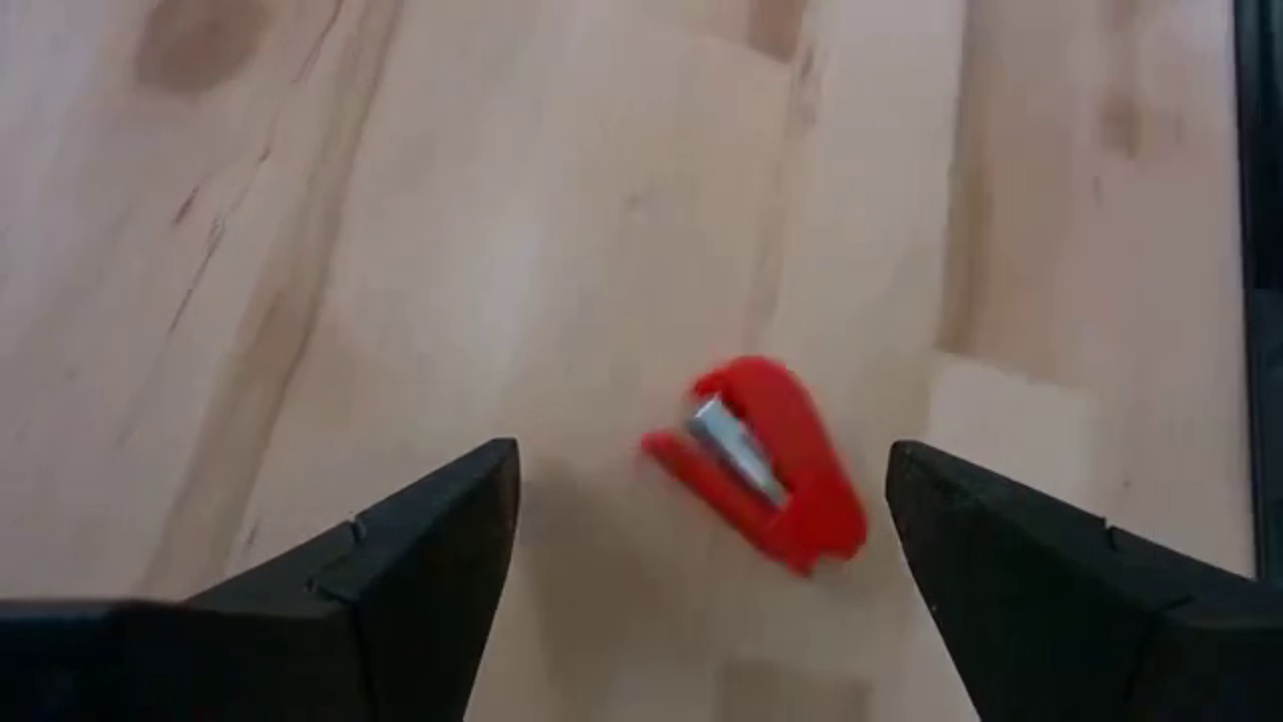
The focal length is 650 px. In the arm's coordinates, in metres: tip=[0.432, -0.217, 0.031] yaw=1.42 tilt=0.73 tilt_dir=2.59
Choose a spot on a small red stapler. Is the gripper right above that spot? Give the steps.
Small red stapler: at (760, 464)
Where the gripper would land: (683, 487)
Gap right in the image: about 0.012 m
Gap up in the image: about 0.004 m
Image right, in the arm's axes = (cos(yaw), sin(yaw)) = (cos(1.42), sin(1.42)) = (0.150, 0.989)
Image up, in the arm's axes = (-sin(yaw), cos(yaw)) = (-0.989, 0.150)
Move = gap right * image right + gap up * image up = 0.012 * (0.150, 0.989) + 0.004 * (-0.989, 0.150) = (-0.002, 0.012) m
Target = tip + move = (0.432, -0.217) + (-0.002, 0.012) = (0.430, -0.205) m
Length of the move = sqrt((-0.002)^2 + 0.012^2) = 0.012 m
Lined up (within 0.02 m)? 0.012 < 0.02, so yes
